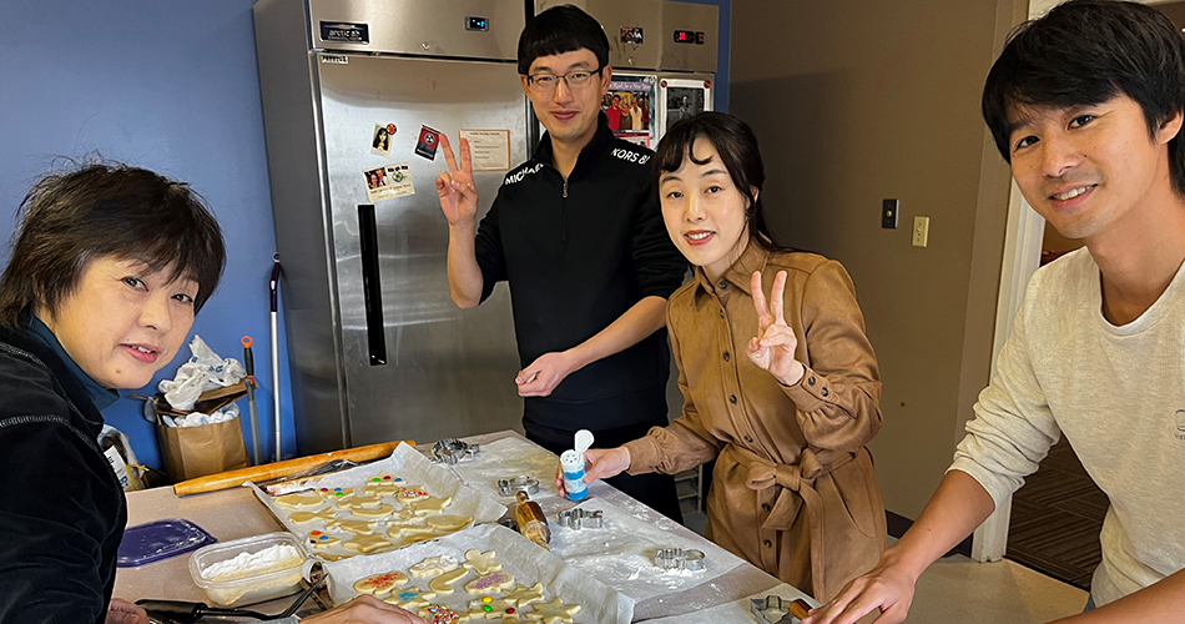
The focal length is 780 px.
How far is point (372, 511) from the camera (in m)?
1.478
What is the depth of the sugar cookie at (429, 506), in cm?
149.9
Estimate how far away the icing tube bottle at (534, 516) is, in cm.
133.8
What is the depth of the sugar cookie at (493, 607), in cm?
116.0
